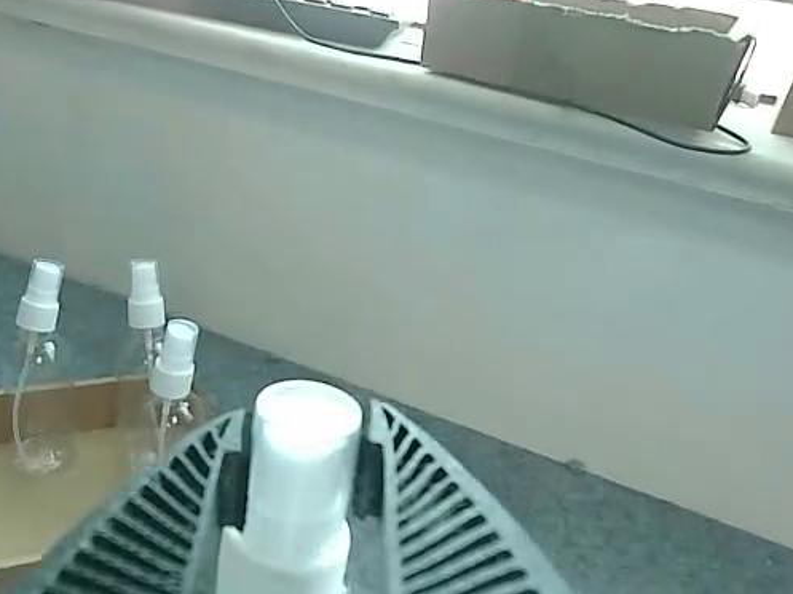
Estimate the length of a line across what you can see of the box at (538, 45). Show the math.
True size ~ 17.5 cm
Opposite edges: (426, 28), (737, 75)
Size in pixels = sqrt((737 - 426)**2 + (75 - 28)**2) = 315 px
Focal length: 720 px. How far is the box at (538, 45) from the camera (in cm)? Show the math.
Distance from the camera = focal length * true size / size in pixels = 720 * 17.5 / 315 = 40.0 cm
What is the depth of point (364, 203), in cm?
54.1
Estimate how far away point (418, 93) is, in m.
0.46
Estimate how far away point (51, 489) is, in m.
0.46
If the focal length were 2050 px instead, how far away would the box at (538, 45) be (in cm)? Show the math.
Distance from the camera = focal length * true size / size in pixels = 2050 * 17.5 / 315 = 113.9 cm
